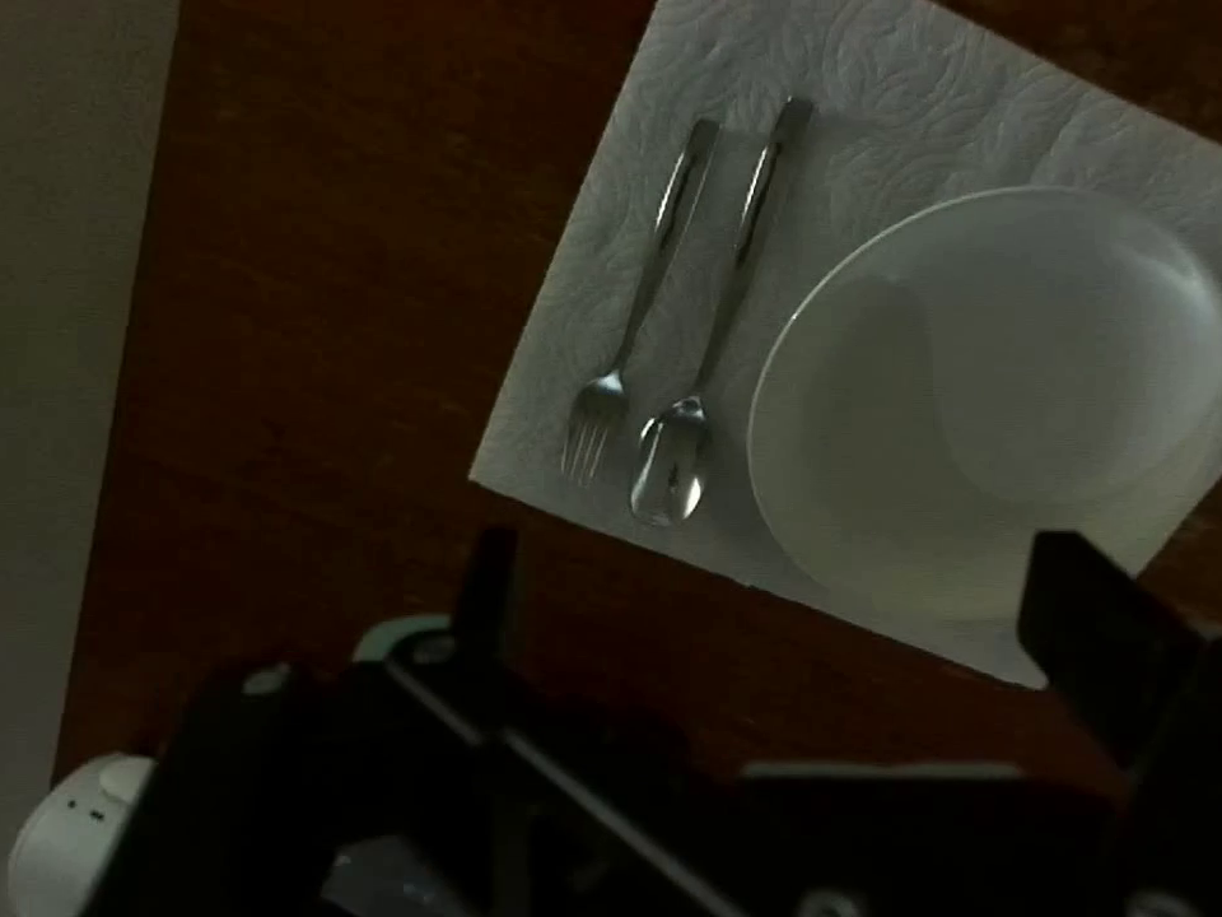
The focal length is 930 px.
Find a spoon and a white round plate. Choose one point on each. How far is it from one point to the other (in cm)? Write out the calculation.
Spoon: pixel (670, 464), depth ≈ 46.2 cm
White round plate: pixel (994, 395), depth ≈ 45.2 cm
Gap in the image plane ≈ 16.0 cm
Depth gap = 46.2 − 45.2 = 1.0 cm
Total distance = √(gap in the image plane² + depth gap²) = √(16.0² + 1.0²) = 16.0 cm
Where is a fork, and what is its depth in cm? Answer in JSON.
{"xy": [598, 414], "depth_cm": 45.2}
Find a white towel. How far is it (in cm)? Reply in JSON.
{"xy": [892, 102], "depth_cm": 39.1}
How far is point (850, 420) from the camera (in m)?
0.459
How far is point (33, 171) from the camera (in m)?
1.146
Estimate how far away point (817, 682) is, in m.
0.540
